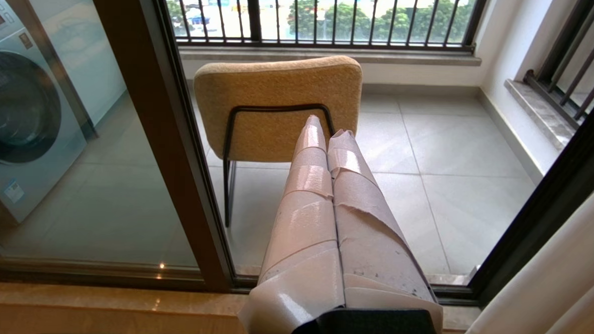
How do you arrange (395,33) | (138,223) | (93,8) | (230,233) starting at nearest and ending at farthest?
1. (93,8)
2. (138,223)
3. (230,233)
4. (395,33)

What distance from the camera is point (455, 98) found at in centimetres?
232.5

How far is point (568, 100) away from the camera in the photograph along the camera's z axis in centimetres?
155.7

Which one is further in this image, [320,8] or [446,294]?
[320,8]

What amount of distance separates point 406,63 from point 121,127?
197.7 centimetres

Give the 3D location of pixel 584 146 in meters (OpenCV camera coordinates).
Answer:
(0.642, -0.047, 0.713)

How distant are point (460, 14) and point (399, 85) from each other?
1.896 feet

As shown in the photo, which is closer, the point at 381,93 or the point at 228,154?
the point at 228,154

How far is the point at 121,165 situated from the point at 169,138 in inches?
8.20

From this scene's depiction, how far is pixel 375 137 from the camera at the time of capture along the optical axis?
6.706 ft

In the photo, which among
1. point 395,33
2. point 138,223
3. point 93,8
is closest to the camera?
point 93,8

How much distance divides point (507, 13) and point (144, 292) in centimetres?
242.2

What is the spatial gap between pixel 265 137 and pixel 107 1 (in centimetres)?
72.8

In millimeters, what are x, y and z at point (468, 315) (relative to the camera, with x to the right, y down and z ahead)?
(635, 550, 1182)

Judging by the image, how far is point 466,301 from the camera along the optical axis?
1230 mm

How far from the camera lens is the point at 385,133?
2065mm

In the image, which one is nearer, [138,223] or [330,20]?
[138,223]

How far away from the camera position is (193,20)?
7.525 feet

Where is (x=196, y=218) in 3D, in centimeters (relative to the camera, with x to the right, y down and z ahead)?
(-30.3, 15.7, 98.1)

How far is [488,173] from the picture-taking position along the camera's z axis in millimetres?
1802

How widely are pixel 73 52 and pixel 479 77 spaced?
236.5 cm

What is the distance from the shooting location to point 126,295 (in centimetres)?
131.6

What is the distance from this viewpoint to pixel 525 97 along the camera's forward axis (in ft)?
5.68
